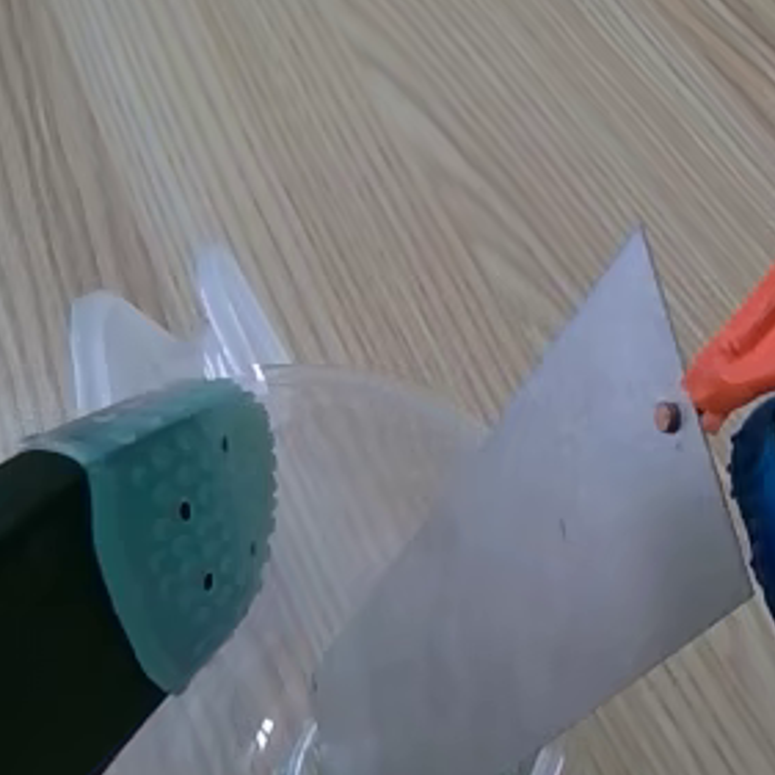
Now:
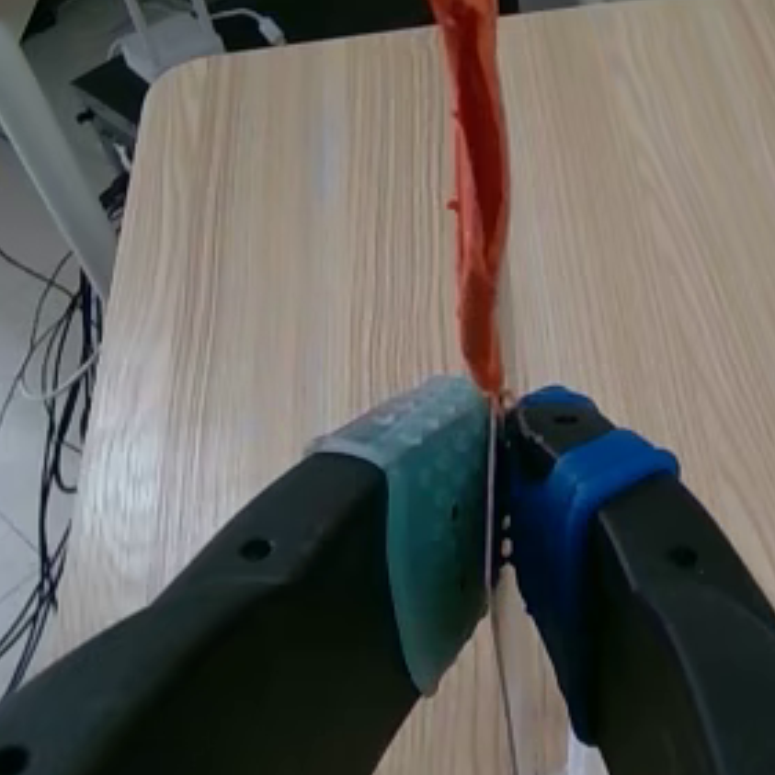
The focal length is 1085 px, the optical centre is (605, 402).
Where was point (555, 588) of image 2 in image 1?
on the gripper
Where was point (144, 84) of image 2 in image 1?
out of view
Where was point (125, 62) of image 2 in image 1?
out of view
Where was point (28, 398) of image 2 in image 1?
out of view
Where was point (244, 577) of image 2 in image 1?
on the gripper
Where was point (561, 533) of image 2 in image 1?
on the gripper
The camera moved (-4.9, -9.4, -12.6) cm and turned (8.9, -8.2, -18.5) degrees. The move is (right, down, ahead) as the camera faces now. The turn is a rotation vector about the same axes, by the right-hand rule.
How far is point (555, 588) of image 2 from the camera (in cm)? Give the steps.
Same point in image 1: it moves with the camera, so can't triangulate
Depth by eye ≈ 10.5 cm
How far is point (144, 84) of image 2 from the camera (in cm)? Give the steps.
Same point in image 1: out of view, so can't triangulate
Depth by eye ≈ 111.2 cm
